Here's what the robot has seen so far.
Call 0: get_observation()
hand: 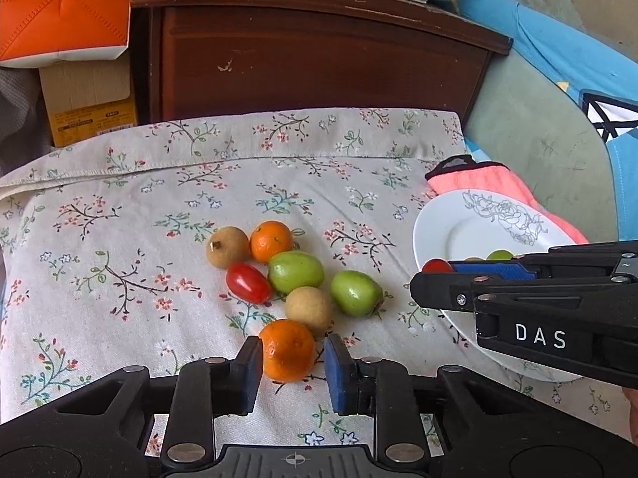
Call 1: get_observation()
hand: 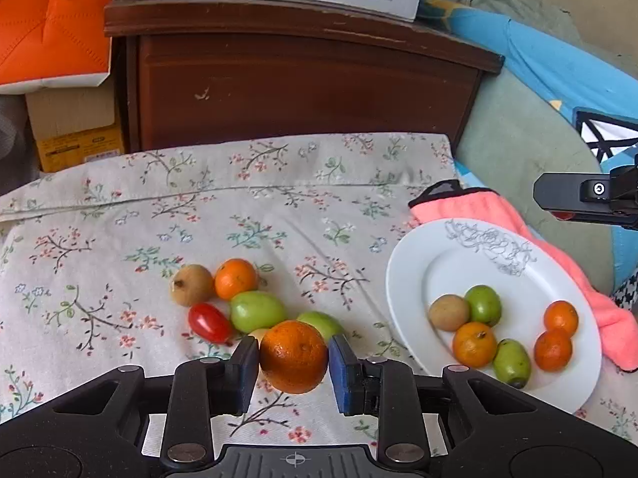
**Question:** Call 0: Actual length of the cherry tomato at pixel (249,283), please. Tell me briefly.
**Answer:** It measures roughly 3.1 centimeters.

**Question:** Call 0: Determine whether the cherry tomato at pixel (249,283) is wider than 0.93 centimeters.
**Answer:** yes

